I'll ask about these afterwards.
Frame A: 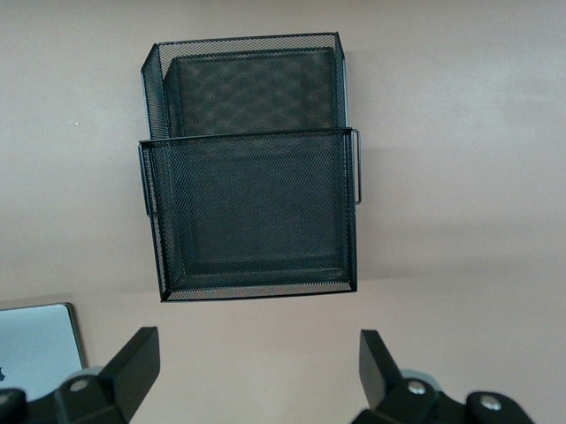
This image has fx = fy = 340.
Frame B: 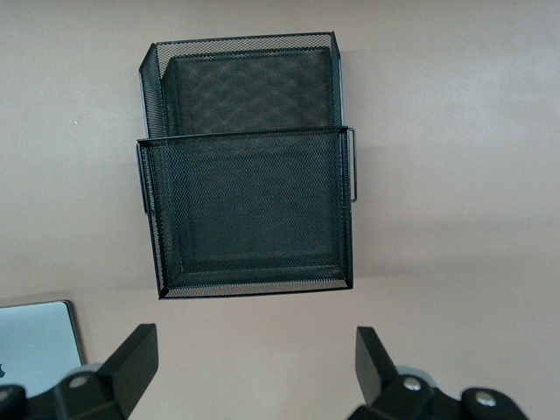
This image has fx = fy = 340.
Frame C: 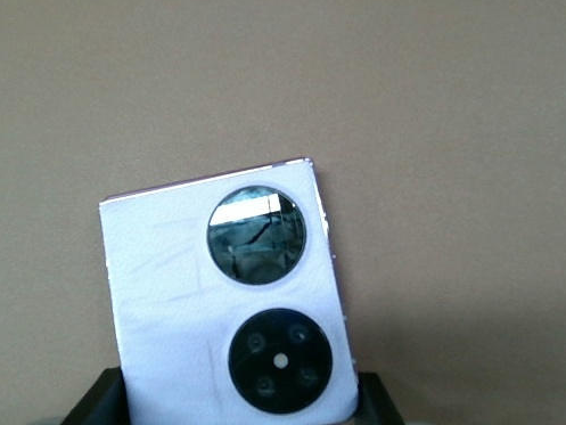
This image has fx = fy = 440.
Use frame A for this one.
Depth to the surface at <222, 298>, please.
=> 423 mm.
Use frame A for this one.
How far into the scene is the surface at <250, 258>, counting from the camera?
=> 561 mm.
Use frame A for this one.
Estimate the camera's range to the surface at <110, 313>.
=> 589 mm.
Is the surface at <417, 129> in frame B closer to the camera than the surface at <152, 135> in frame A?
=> No.
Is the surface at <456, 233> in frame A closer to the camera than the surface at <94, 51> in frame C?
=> No.
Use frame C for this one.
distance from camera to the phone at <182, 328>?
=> 138 mm.
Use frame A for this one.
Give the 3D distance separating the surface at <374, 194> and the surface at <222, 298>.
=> 291 mm.
